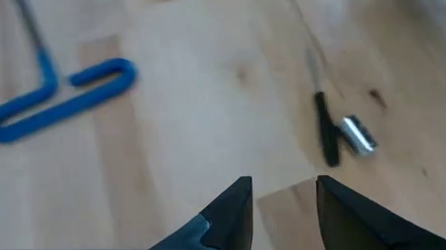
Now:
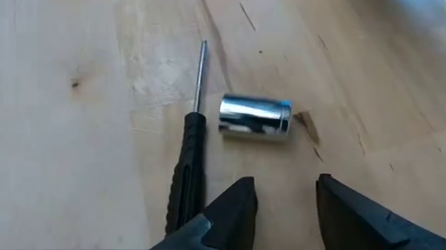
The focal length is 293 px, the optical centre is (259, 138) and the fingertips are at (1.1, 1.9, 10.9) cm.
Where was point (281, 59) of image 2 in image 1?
[356, 56]
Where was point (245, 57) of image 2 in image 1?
[335, 55]
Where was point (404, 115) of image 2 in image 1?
[431, 89]
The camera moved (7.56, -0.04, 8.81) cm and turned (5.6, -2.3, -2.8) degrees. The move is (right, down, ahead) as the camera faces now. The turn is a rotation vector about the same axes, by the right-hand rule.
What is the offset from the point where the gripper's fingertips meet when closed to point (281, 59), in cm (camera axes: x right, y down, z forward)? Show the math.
In image 1: (356, 56)
Lens distortion: small
Corrected for the turn = (356, 56) rotated by (-5.6, 2.3, 2.8) degrees = (370, 90)
Shift in x = 370 − 281 = 89 px
Pixels from centre = 370 − 259 = 111 px
Depth = (focal length × move right − pixels from centre × move ahead) / shift = (293 × 7.56 − 111 × 8.81) / 89 = (2215.08 − 977.91) / 89 = 1237.17 / 89 = 13.9 cm
Right of the camera = (x − centre x) × depth / focal length = (281 − 259) × 13.9 / 293 = 1.0 cm
Down from the camera = (y − centre y) × depth / focal length = (59 − 138) × 13.9 / 293 = -3.7 cm
Offset = (right, down, depth) − fingertips = (1.0, -3.7, 13.9) − (1.1, 1.9, 10.9) = (-0.1, -5.6, 3.0) cm
Between the fingers? no
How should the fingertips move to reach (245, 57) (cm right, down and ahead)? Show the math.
In image 1: (335, 55)
Lens distortion: small
Corrected for the turn = (335, 55) rotated by (-5.6, 2.3, 2.8) degrees = (349, 88)
Shift in x = 349 − 245 = 104 px
Pixels from centre = 349 − 259 = 90 px
Depth = (focal length × move right − pixels from centre × move ahead) / shift = (293 × 7.56 − 90 × 8.81) / 104 = (2215.08 − 792.9) / 104 = 1422.18 / 104 = 13.7 cm
Right of the camera = (x − centre x) × depth / focal length = (245 − 259) × 13.7 / 293 = -0.7 cm
Down from the camera = (y − centre y) × depth / focal length = (57 − 138) × 13.7 / 293 = -3.8 cm
Offset = (right, down, depth) − fingertips = (-0.7, -3.8, 13.7) − (1.1, 1.9, 10.9) = (-1.8, -5.7, 2.8) cm
Between the fingers? no
